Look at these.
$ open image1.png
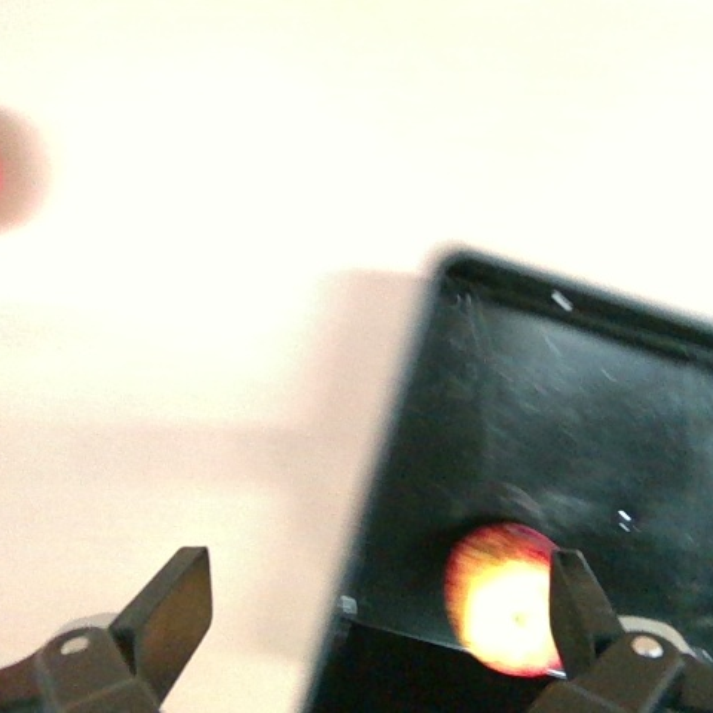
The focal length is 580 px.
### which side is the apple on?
right

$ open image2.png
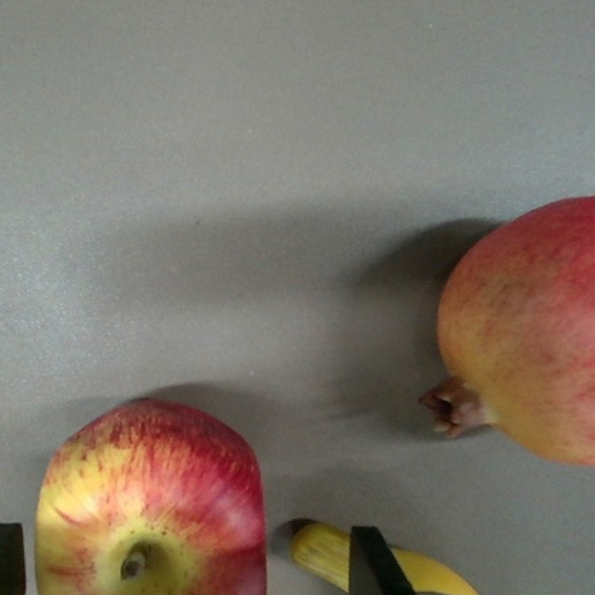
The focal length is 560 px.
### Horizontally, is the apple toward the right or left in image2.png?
left

